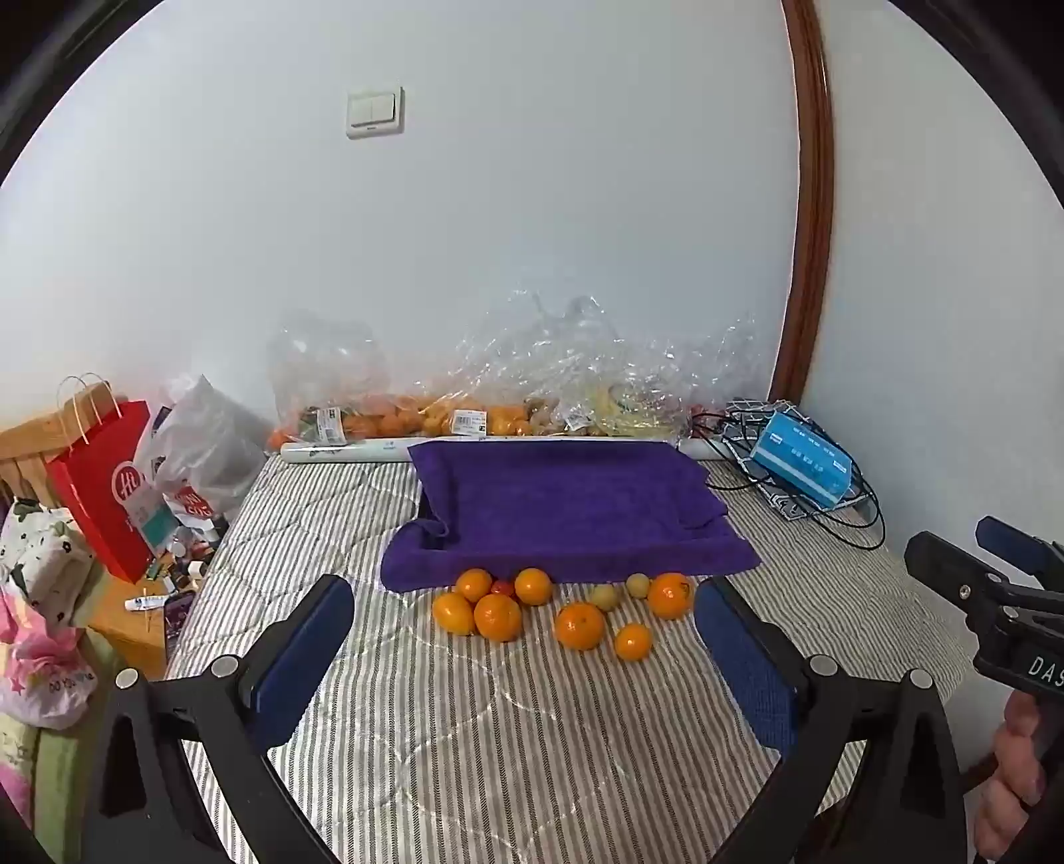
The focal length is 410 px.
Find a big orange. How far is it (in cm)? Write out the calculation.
Position in the image: (497, 616)
Endpoints: (474, 617), (521, 617)
Apparent size = 521 - 474 = 47 px
Actual size ~ 3.9 cm
Distance = focal length * actual size / apparent size = 410 * 3.9 / 47 = 34.0 cm
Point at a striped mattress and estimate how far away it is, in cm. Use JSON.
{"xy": [433, 745], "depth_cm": 24.2}
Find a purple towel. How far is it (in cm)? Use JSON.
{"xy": [604, 511], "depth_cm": 47.9}
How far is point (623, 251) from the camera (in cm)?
59.5
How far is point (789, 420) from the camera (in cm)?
52.9
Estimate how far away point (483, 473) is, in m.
0.528
